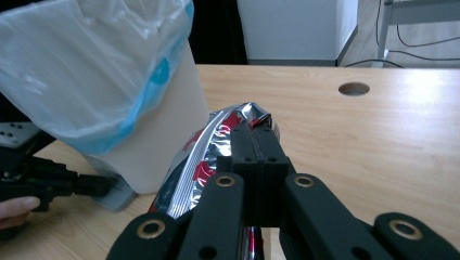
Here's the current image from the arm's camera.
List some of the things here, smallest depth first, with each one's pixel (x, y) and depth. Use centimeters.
clear plastic bag: [85, 73], 21.5 cm
white trash bin: [143, 159], 28.8 cm

